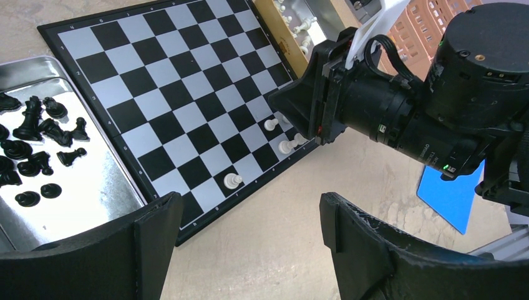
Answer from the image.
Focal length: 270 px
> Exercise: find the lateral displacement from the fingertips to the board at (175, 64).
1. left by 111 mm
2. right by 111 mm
1
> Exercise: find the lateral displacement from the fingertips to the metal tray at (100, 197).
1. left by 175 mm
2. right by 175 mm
1
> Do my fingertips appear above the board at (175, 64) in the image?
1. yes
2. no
2
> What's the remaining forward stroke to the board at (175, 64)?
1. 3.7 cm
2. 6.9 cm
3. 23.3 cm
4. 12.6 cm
3
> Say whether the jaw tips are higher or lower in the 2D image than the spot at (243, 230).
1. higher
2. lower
1
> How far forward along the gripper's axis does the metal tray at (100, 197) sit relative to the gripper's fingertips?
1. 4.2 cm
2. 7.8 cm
2
